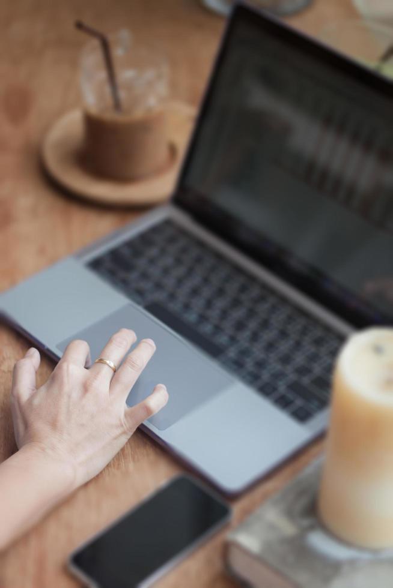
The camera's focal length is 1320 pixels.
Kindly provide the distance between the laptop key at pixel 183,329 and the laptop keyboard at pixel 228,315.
approx. 0.5 feet
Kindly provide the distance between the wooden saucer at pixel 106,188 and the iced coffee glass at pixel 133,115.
approx. 0.3 feet
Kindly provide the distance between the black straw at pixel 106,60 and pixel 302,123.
approx. 0.7 feet
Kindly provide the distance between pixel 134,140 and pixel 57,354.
approx. 1.9 feet
